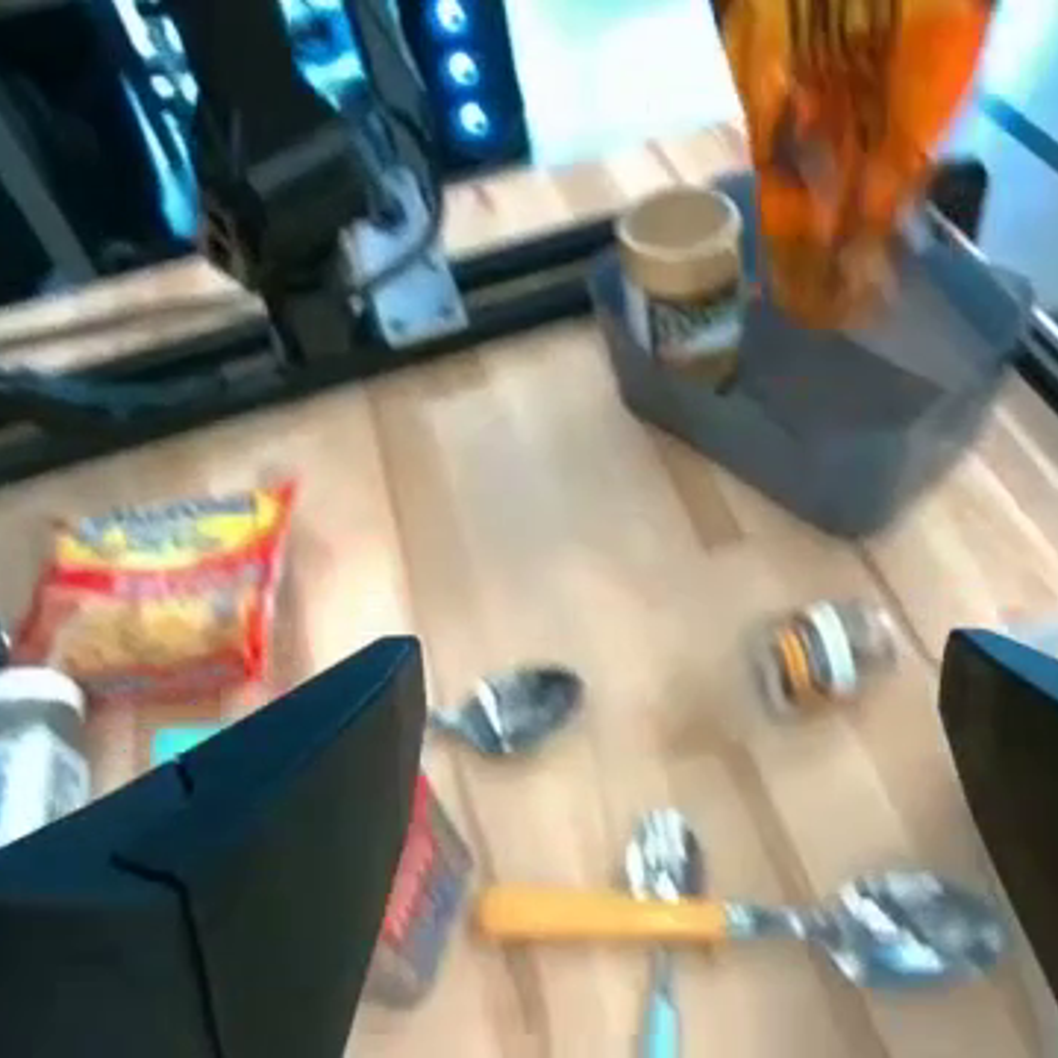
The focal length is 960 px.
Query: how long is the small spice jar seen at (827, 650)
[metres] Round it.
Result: approximately 0.06 m
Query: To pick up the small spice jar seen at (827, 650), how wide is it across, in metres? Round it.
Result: approximately 0.04 m
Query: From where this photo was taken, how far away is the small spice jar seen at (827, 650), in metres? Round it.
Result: approximately 0.39 m
